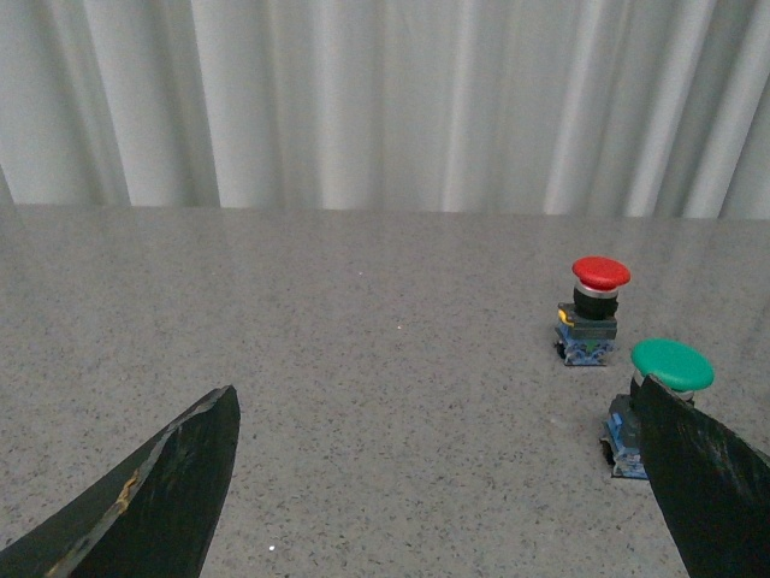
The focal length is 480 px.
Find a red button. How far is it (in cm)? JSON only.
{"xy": [599, 273], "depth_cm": 32.7}
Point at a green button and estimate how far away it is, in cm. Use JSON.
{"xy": [669, 360], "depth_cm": 24.6}
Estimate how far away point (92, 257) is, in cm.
52.5
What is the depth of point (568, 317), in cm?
34.9
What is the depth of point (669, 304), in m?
0.45
